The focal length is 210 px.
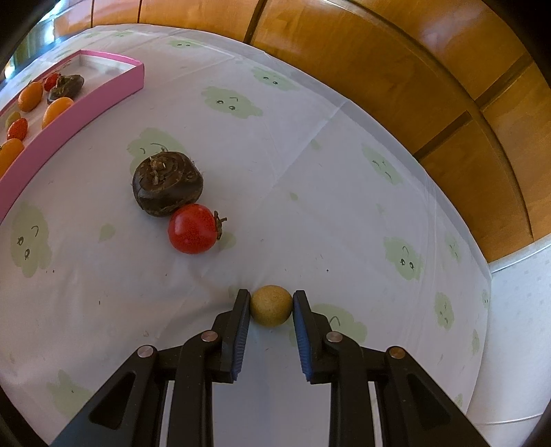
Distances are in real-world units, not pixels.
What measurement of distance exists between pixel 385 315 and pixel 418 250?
0.099m

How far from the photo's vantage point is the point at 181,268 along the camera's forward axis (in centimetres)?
11.3

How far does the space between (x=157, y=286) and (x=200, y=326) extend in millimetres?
33

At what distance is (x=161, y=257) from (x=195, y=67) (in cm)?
23.8

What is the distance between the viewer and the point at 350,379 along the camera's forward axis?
53 mm

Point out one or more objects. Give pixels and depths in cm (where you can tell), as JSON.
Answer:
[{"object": "table", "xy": [310, 192], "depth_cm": 16.7}, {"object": "dark brown fruit", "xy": [167, 183], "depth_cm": 10.4}, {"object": "pink tray", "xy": [73, 115]}, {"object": "small tan round fruit", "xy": [270, 305], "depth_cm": 10.7}, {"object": "red tomato", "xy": [193, 229], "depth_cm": 10.5}]

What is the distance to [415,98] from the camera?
0.725ft

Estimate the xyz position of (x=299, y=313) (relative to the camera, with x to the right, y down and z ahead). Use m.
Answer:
(0.013, 0.035, 0.097)

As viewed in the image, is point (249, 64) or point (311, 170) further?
point (249, 64)

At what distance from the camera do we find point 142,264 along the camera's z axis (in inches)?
4.14

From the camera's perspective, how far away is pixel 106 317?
0.086 m

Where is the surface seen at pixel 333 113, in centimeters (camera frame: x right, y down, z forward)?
(8.0, -16.5, 23.1)

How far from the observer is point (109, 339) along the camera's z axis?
0.082m

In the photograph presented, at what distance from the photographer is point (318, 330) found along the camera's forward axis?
0.083m

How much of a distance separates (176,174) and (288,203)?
0.272ft

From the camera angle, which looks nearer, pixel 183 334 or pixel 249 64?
pixel 183 334

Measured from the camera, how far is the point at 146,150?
12.9 cm

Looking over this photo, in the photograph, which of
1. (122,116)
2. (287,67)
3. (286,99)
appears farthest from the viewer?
(287,67)
